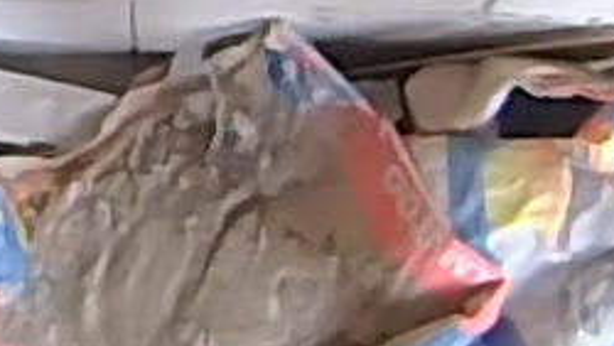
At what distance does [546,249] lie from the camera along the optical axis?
4.390 feet

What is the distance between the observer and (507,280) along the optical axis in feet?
4.421

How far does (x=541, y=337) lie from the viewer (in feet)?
4.509

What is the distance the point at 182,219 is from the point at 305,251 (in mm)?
124

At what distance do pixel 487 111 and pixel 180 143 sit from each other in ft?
0.939

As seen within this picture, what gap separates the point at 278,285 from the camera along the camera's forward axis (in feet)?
4.407

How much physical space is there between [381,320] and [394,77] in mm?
227

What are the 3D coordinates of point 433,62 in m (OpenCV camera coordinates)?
(0.116, -0.102, 1.390)

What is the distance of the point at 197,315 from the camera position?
137.5cm

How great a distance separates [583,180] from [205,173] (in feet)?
1.136

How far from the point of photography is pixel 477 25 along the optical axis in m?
1.323

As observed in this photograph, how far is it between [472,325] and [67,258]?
1.218ft

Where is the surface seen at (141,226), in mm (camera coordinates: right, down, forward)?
(-151, 50, 1386)

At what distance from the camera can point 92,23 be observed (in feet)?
4.370

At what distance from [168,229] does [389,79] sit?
24.5 cm

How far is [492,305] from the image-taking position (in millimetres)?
1338

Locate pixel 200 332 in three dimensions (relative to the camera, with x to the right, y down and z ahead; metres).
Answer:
(-0.097, 0.145, 1.375)

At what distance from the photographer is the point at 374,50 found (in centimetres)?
136.1
